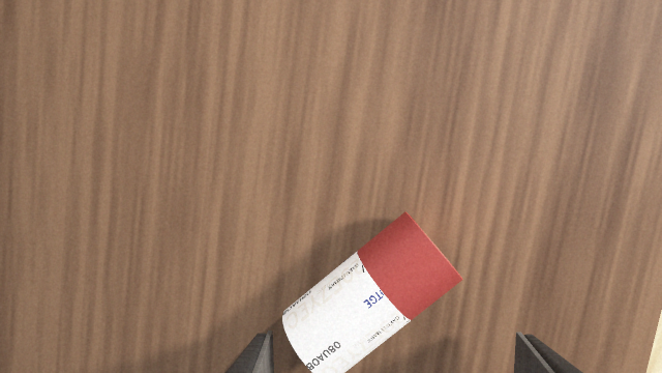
Q: Check whether the distance from the camera to the battery @ 368,297 is below 3 inches.
A: Nope.
Q: What's the range from the camera to the spot at 228,298? Tell me briefly.
A: The camera is 5.6 inches from the spot at 228,298.
Q: distance from camera to the spot at 491,65? Tell me briefly.
A: Roughly 5.2 inches.
Q: Quick one: depth of the spot at 624,58? Tell me briefly.
A: About 5.1 inches.
